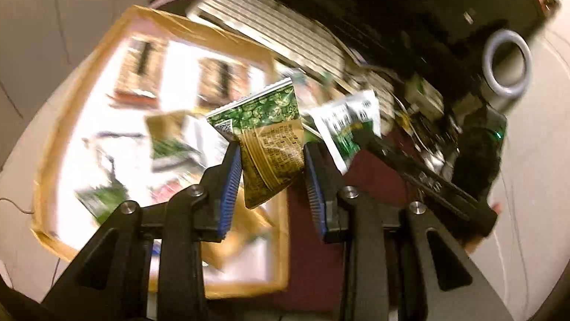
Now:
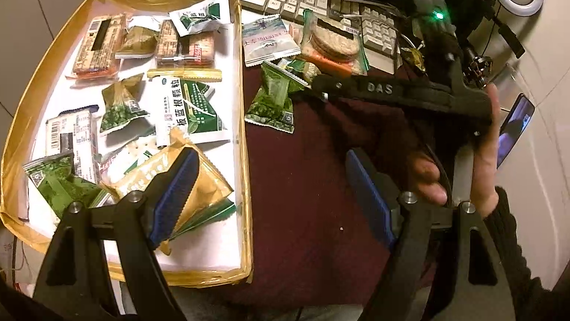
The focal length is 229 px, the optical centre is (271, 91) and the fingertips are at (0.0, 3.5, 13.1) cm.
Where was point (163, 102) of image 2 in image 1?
[211, 143]
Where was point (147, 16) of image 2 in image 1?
[186, 47]
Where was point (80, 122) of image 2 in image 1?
[127, 148]
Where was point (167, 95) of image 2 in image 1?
[214, 137]
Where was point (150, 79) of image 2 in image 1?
[194, 116]
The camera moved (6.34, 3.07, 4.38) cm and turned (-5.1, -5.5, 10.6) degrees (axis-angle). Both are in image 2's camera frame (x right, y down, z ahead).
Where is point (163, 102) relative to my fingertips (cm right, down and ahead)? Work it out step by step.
Same point in image 1: (211, 143)
Lens distortion: too large to triangulate
Depth by eye: about 18.3 cm
Right of the camera: about -9.5 cm
Down from the camera: about 0.9 cm
Offset = (right, down, depth) - fingertips = (-9.5, 0.9, 18.3) - (0.0, 3.5, 13.1) = (-9.5, -2.6, 5.2) cm
Would the fingertips close on that exact spot? no
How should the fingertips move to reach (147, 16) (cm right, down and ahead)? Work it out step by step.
Same point in image 1: (186, 47)
Lens distortion: too large to triangulate
Depth by eye: about 26.8 cm
Right of the camera: about -17.1 cm
Down from the camera: about -10.3 cm
Offset = (right, down, depth) - fingertips = (-17.1, -10.3, 26.8) - (0.0, 3.5, 13.1) = (-17.1, -13.8, 13.7) cm
Would the fingertips close on that exact spot? no
